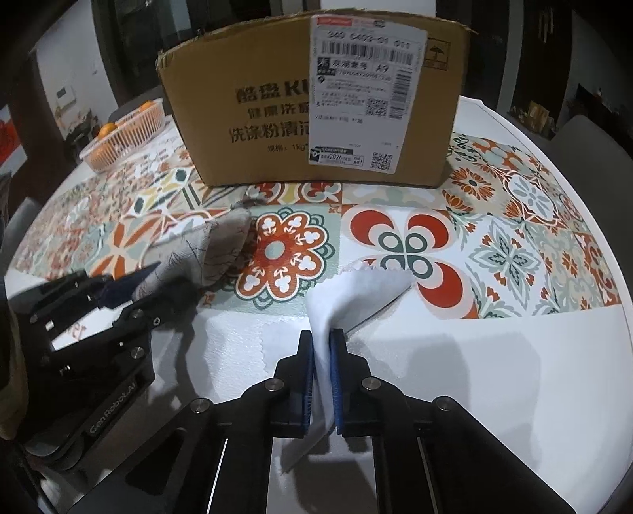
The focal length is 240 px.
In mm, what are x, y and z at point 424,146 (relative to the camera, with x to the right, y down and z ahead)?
(82, -99, 161)

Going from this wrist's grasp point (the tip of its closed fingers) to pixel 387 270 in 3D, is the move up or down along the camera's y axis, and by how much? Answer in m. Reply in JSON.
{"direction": "up", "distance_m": 0.038}

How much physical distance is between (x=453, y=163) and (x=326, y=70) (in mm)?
177

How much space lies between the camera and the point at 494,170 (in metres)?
0.22

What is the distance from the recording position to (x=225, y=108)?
146 millimetres

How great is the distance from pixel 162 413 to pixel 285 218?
0.17 m

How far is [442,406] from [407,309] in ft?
0.26

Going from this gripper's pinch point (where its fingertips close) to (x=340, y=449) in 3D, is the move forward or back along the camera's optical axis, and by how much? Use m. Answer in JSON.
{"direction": "back", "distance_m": 0.032}

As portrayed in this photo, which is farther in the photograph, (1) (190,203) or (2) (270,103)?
(1) (190,203)

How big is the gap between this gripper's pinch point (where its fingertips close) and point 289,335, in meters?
0.02

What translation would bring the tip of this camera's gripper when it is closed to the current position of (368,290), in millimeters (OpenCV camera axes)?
(25, -27, 1)

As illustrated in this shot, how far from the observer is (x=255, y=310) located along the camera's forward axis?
0.14 meters

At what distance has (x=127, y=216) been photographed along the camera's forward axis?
22.5 cm

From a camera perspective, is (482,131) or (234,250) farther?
(482,131)

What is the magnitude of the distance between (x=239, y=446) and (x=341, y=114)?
19.2 cm

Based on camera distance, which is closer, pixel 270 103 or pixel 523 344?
pixel 523 344

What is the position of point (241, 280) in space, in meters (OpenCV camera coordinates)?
(-0.052, 0.005, 0.158)

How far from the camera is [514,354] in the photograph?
11.1 centimetres

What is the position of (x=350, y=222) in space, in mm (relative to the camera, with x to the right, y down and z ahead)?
(23, -37, 179)

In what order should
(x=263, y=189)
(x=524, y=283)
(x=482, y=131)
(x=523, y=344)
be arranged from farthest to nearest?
(x=482, y=131), (x=263, y=189), (x=524, y=283), (x=523, y=344)

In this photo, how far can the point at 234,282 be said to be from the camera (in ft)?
0.52

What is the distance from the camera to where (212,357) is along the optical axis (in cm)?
12.9

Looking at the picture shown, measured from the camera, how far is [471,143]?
0.840ft

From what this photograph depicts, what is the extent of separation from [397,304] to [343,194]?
0.352ft

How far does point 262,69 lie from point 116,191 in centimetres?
32.5

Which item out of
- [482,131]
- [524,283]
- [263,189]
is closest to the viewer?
[524,283]

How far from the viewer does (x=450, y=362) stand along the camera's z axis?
116 millimetres
